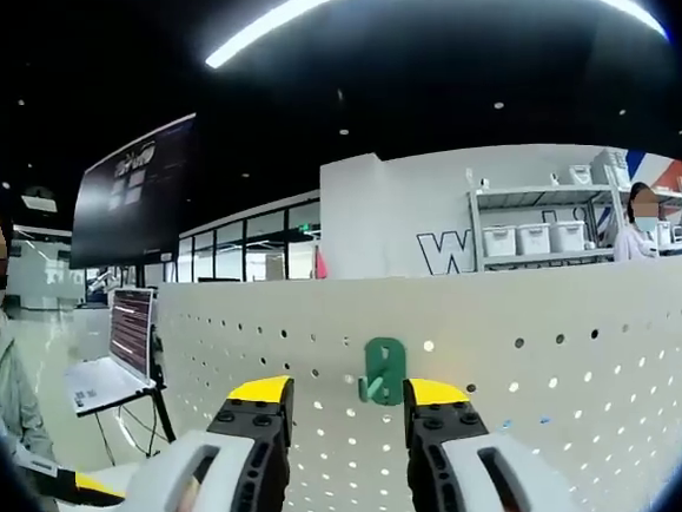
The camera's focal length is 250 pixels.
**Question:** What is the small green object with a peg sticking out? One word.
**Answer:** Hook

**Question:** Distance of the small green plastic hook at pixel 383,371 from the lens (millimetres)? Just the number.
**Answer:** 136

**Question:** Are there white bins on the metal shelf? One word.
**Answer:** Yes

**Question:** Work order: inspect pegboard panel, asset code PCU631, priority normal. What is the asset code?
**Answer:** PCU631

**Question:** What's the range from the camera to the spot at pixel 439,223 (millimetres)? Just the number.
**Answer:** 2453

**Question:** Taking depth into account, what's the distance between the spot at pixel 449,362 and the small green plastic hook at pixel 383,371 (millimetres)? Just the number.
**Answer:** 39

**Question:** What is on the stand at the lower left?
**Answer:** An open laptop

